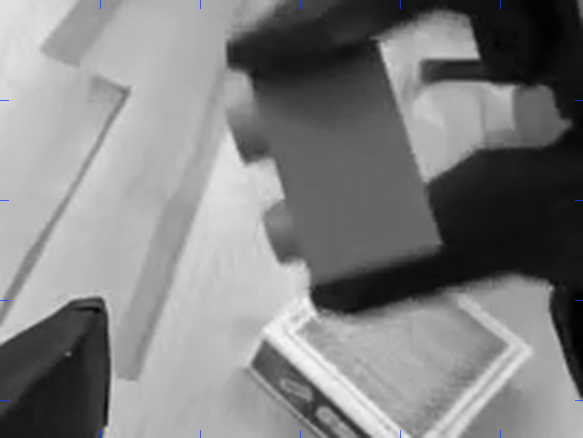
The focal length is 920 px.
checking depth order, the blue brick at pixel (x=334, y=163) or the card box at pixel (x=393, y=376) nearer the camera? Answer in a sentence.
Between the blue brick at pixel (x=334, y=163) and the card box at pixel (x=393, y=376), the one closer to the camera is the blue brick.
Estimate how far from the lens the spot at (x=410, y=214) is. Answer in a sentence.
The spot at (x=410, y=214) appears at a camera distance of 0.124 m.
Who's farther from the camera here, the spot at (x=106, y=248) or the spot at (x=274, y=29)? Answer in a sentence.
As for the spot at (x=106, y=248) and the spot at (x=274, y=29), the farther away is the spot at (x=106, y=248).
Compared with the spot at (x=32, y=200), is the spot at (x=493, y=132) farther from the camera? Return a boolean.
True
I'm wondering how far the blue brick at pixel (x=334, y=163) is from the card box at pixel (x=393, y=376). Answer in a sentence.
The Euclidean distance from the card box at pixel (x=393, y=376) to the blue brick at pixel (x=334, y=163) measures 0.187 m.
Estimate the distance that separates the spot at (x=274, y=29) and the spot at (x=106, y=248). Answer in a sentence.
The spot at (x=274, y=29) and the spot at (x=106, y=248) sit about 0.205 m from each other.
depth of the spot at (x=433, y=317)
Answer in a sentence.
The distance between the lens and the spot at (x=433, y=317) is 0.332 m.
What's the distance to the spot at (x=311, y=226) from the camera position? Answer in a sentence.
From the lens, the spot at (x=311, y=226) is about 0.125 m away.
